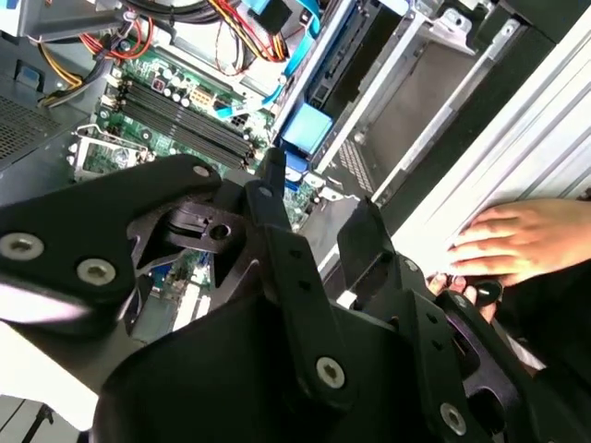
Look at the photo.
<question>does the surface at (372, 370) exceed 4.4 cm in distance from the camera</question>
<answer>yes</answer>
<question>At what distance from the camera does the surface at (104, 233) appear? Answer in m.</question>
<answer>about 0.073 m</answer>
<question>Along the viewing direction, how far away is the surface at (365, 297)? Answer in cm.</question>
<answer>about 13.3 cm</answer>
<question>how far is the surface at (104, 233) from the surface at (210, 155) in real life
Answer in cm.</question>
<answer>about 31.8 cm</answer>
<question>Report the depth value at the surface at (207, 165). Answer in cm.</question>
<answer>about 11.2 cm</answer>
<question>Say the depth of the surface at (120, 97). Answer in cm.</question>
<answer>about 34.4 cm</answer>
